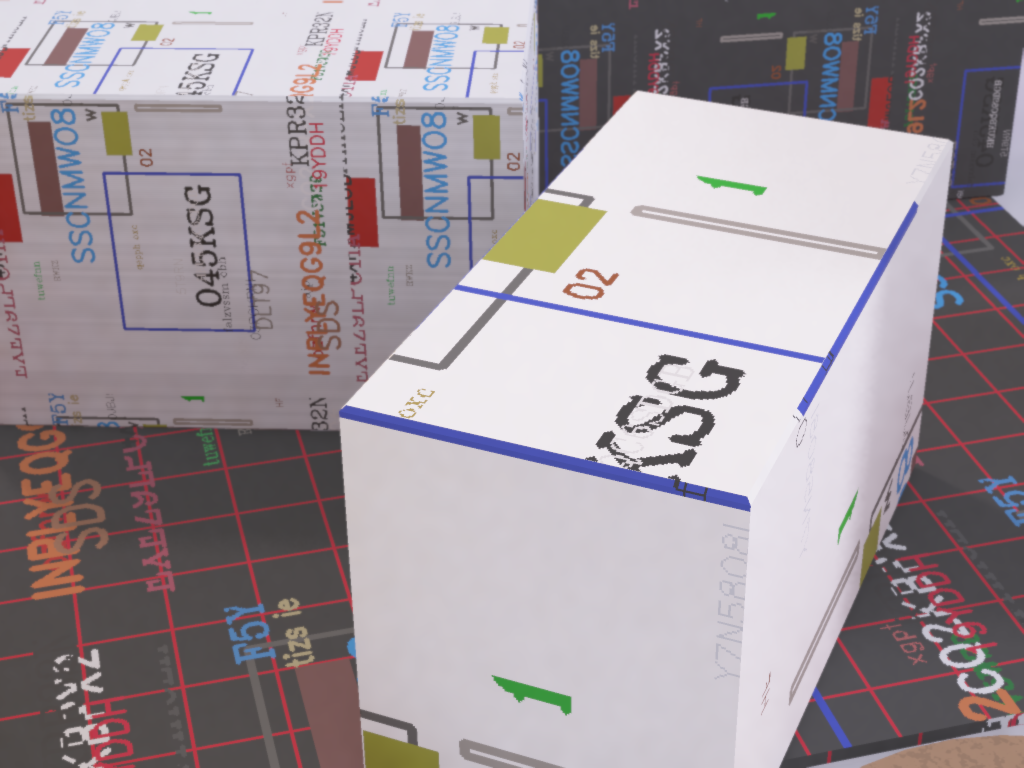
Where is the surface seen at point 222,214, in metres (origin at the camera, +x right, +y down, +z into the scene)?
(-0.056, -0.033, 0.378)

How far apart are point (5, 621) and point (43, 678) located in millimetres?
19

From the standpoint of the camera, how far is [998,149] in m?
0.48

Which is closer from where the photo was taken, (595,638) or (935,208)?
(595,638)

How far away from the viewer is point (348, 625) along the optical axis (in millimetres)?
350

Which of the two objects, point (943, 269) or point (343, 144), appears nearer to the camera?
point (343, 144)

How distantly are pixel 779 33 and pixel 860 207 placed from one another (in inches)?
5.55

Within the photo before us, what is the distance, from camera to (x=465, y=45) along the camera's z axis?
0.39 metres

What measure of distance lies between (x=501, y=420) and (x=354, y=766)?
7.7 centimetres

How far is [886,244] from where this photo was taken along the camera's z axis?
318 mm

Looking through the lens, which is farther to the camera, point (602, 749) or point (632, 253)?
point (632, 253)

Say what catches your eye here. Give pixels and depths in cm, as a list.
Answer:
- box (645, 448): 26.8 cm

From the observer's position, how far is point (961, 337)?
0.43 metres

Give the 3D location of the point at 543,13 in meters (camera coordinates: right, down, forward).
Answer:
(0.007, -0.086, 0.449)

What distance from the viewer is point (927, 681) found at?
335mm

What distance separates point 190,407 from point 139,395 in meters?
0.01

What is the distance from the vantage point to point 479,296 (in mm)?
305

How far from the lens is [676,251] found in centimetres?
31.7
